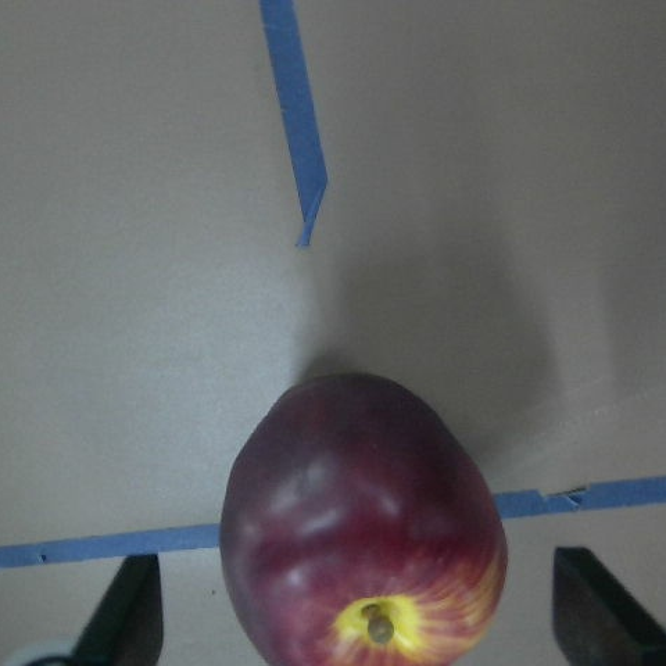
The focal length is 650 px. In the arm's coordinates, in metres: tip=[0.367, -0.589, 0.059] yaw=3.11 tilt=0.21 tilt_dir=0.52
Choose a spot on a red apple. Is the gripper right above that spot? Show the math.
Red apple: pixel (362, 540)
Spot straight below the gripper: (352, 565)
Error right in the image ≈ 0.003 m
Error up in the image ≈ 0.008 m
Image right, in the arm's axes = (cos(yaw), sin(yaw)) = (cos(3.11), sin(3.11)) = (-1.000, 0.032)
Image up, in the arm's axes = (-sin(yaw), cos(yaw)) = (-0.032, -1.000)
Move = error right * image right + error up * image up = 0.003 * (-1.000, 0.032) + 0.008 * (-0.032, -1.000) = (-0.003, -0.008) m
New position = tip + move = (0.367, -0.589) + (-0.003, -0.008) = (0.364, -0.597) m
Length of the move = sqrt((-0.003)^2 + (-0.008)^2) = 0.009 m
Lined up (within 0.02 m)? 0.009 < 0.02, so yes
